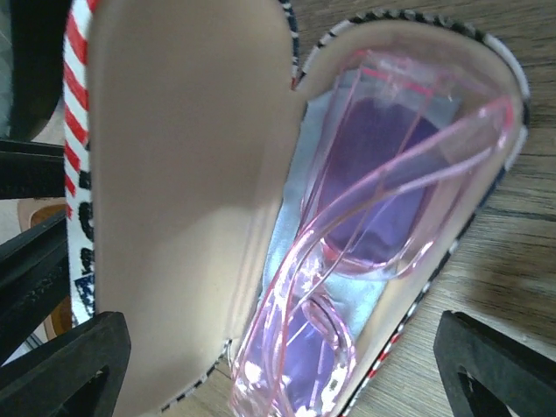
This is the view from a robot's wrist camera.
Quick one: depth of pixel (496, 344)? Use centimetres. 7.3 centimetres
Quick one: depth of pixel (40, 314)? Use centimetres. 9.5 centimetres
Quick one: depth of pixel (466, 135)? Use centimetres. 9.2 centimetres
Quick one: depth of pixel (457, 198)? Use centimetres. 9.6 centimetres
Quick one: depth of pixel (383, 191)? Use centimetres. 10.7 centimetres
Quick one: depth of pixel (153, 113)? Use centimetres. 8.1 centimetres
